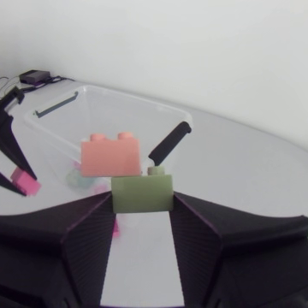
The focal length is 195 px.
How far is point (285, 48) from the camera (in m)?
0.45
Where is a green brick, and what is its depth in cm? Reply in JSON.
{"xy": [142, 192], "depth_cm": 9.9}
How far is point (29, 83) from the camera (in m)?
1.01
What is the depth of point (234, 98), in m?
0.65
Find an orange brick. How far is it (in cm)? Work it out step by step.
Location: (110, 156)
Opposite edges: (80, 156), (139, 154)
Apparent size = √((139 − 80)² + (156 − 154)²) = 59 px
Physical size ≈ 3.2 cm
Depth = focal length × physical size / apparent size = 195 × 3.2 / 59 = 10.6 cm
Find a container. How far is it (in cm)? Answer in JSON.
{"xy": [135, 98], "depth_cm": 38.3}
